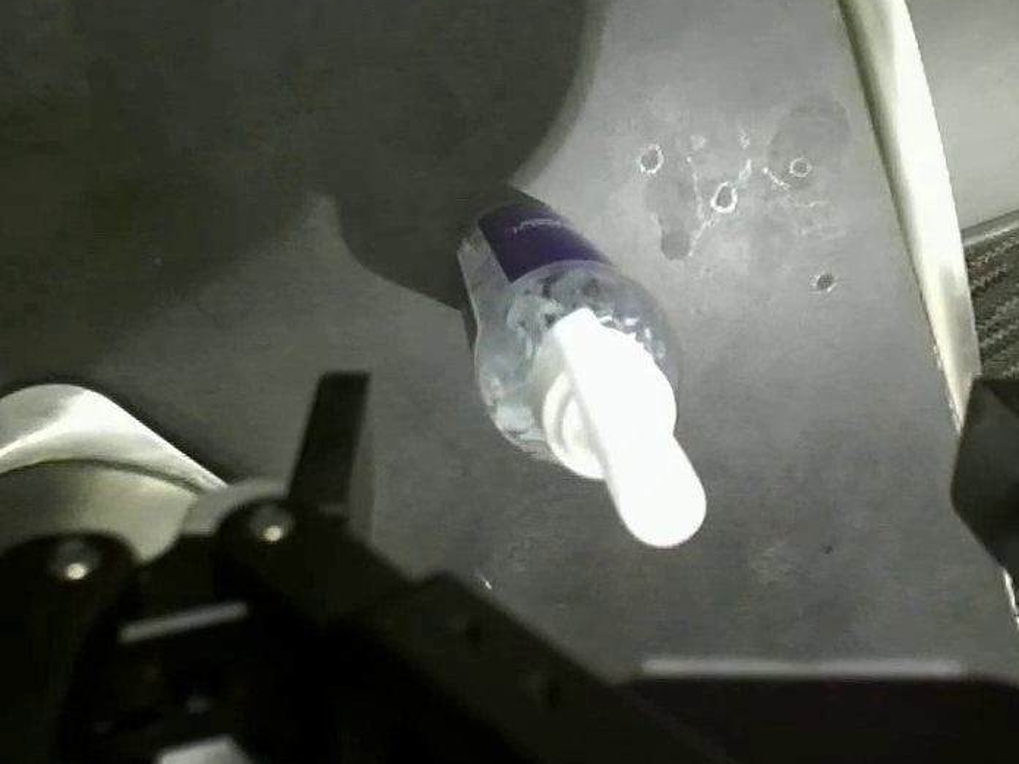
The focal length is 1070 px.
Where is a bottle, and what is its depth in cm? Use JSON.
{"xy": [576, 362], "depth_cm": 20.9}
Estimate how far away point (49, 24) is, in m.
0.36
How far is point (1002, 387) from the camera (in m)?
0.15
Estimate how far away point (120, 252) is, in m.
0.38
